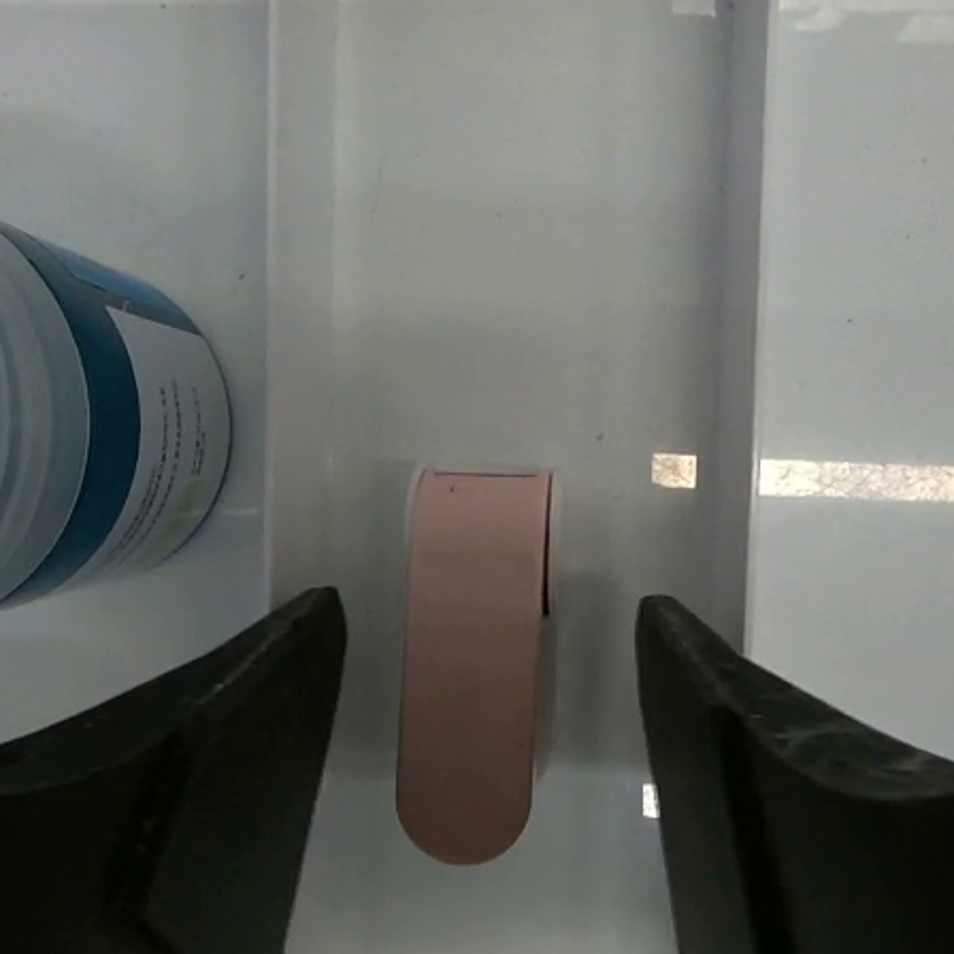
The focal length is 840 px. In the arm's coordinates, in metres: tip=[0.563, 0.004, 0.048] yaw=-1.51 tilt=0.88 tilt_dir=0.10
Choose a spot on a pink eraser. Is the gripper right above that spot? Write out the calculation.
Pink eraser: pixel (473, 682)
Where the gripper would land: (486, 612)
Error right in the picture ~ -0.001 m
Error up in the picture ~ -0.009 m
Picture right, in the arm's axes = (cos(yaw), sin(yaw)) = (cos(-1.51), sin(-1.51)) = (0.061, -0.998)
Picture up, in the arm's axes = (-sin(yaw), cos(yaw)) = (0.998, 0.061)
Move = error right * picture right + error up * picture up = -0.001 * (0.061, -0.998) + (-0.009) * (0.998, 0.061) = (-0.009, 0.000) m
New position = tip + move = (0.563, 0.004) + (-0.009, 0.000) = (0.554, 0.004) m
Distance to move = sqrt((-0.009)**2 + 0.000**2) = 0.009 m
Lined up (within 0.02 m)? 0.009 < 0.02, so yes
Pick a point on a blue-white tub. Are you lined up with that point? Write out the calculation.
Blue-white tub: pixel (24, 448)
Where the gripper would land: (486, 612)
Error right in the picture ~ -0.056 m
Error up in the picture ~ 0.025 m
Picture right, in the arm's axes = (cos(yaw), sin(yaw)) = (cos(-1.51), sin(-1.51)) = (0.061, -0.998)
Picture up, in the arm's axes = (-sin(yaw), cos(yaw)) = (0.998, 0.061)
Move = error right * picture right + error up * picture up = -0.056 * (0.061, -0.998) + 0.025 * (0.998, 0.061) = (0.022, 0.057) m
New position = tip + move = (0.563, 0.004) + (0.022, 0.057) = (0.585, 0.061) m
Distance to move = sqrt(0.022**2 + 0.057**2) = 0.061 m
Lined up (within 0.02 m)? 0.061 >= 0.02, so no
